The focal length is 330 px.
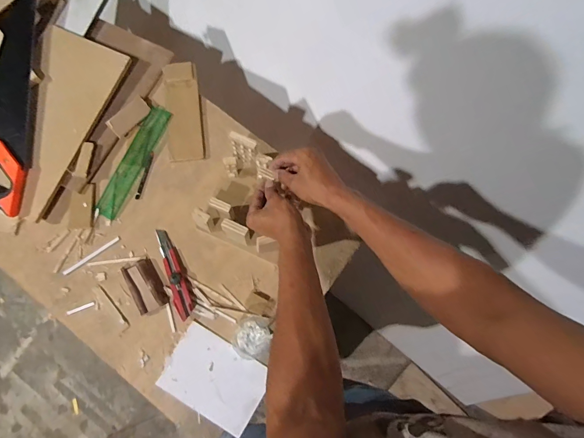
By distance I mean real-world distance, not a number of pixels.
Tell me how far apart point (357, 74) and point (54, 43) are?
0.758 m

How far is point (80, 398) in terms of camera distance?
1.290 metres

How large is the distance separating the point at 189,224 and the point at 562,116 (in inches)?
41.09

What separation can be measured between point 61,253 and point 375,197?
34.86 inches

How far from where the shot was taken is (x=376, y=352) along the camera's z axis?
1490mm

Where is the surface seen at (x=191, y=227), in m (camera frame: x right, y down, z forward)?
(-0.209, 0.018, 0.661)

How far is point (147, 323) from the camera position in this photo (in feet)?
2.005

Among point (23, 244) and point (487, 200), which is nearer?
point (23, 244)

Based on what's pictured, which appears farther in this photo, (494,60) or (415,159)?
(415,159)

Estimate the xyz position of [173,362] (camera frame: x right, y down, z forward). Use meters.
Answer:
(-0.224, 0.269, 0.600)

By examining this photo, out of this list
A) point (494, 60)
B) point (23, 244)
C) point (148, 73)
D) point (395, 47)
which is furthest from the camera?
point (395, 47)

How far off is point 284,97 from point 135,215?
0.635 meters

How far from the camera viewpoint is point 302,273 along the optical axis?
44.7cm

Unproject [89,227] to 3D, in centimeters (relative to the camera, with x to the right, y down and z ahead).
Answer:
(-41.3, 1.8, 63.0)

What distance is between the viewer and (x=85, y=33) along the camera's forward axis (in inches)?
27.06

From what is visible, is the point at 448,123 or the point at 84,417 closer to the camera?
the point at 448,123

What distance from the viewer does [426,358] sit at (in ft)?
4.773

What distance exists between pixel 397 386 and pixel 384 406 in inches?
40.81

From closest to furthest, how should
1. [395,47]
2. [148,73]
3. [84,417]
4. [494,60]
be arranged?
[148,73] < [494,60] < [395,47] < [84,417]

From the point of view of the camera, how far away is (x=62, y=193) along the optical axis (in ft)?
2.044

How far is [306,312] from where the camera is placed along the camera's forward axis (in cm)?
41.0

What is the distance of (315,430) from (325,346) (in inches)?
3.69

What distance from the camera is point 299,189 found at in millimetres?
519
